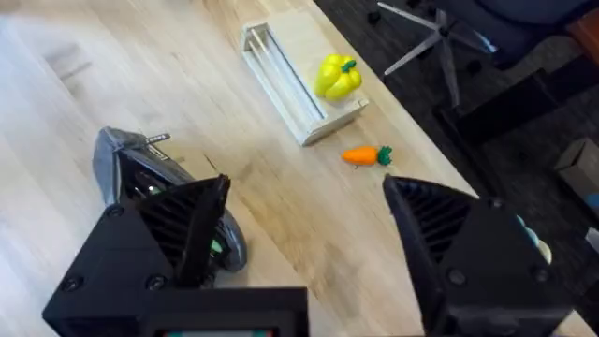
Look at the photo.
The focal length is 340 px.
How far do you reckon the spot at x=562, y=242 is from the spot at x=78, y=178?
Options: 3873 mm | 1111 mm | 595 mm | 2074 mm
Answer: 2074 mm
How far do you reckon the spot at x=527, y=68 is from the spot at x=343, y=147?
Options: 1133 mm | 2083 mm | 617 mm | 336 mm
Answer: 2083 mm
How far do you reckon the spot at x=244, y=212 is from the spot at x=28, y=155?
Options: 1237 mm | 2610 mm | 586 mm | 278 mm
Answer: 278 mm
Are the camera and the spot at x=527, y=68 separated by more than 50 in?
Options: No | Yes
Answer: Yes
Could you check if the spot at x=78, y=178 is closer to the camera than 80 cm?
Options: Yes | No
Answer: Yes
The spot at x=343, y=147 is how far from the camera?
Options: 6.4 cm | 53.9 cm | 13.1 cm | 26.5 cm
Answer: 53.9 cm
